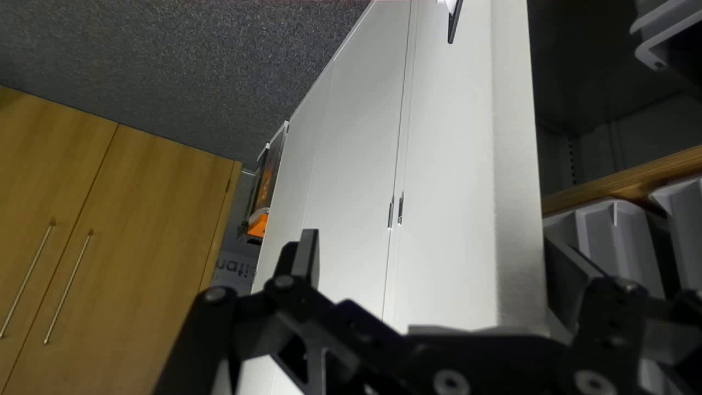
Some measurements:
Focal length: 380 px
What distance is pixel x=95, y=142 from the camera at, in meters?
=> 2.629 m
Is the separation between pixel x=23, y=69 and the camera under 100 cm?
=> nope
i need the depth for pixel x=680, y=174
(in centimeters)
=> 40.5 cm
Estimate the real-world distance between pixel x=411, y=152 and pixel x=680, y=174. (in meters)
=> 0.496 m
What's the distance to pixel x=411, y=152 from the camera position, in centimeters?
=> 84.7 cm
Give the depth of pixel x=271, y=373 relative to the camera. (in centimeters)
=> 127.9 cm
